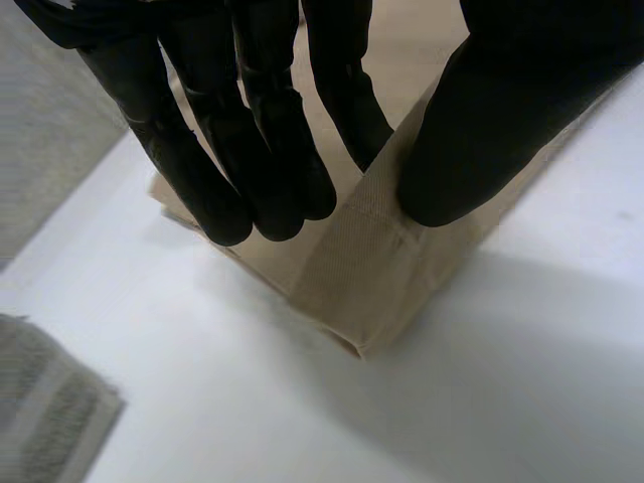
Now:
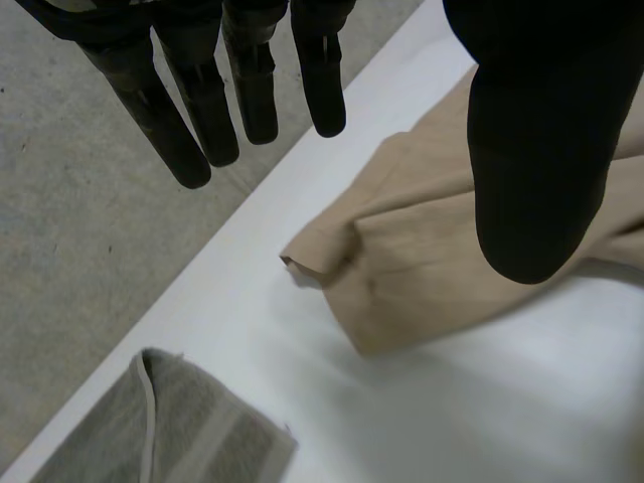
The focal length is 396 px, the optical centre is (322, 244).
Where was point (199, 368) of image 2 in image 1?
[37, 329]
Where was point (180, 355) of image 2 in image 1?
[21, 318]
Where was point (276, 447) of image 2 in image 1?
[98, 411]
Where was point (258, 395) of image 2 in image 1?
[94, 353]
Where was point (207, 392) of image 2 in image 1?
[38, 356]
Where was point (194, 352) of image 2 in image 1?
[38, 312]
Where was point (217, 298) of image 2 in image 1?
[73, 248]
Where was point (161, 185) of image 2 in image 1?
[2, 118]
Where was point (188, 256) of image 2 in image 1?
[52, 205]
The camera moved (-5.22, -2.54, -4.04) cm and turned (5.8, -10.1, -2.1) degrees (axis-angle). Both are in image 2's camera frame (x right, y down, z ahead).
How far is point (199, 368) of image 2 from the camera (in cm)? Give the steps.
Same point in image 1: (37, 329)
Lens distortion: small
With the camera's turn undone = (37, 329) rotated by (-5.8, 10.1, 2.1) degrees = (123, 352)
Shift in x = 123 − 199 = -76 px
Pixels from centre = 123 − 322 = -199 px
Depth = (focal length × move right − pixels from centre × move ahead) / shift = (396 × (-5.22) − (-199) × (-4.04)) / (-76) = (-2067.12 − 803.96) / (-76) = -2871.08 / (-76) = 37.8 cm
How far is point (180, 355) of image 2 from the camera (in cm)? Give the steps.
Same point in image 1: (21, 318)
Lens distortion: small
With the camera's turn undone = (21, 318) rotated by (-5.8, 10.1, 2.1) degrees = (111, 341)
Shift in x = 111 − 180 = -69 px
Pixels from centre = 111 − 322 = -211 px
Depth = (focal length × move right − pixels from centre × move ahead) / shift = (396 × (-5.22) − (-211) × (-4.04)) / (-69) = (-2067.12 − 852.44) / (-69) = -2919.56 / (-69) = 42.3 cm
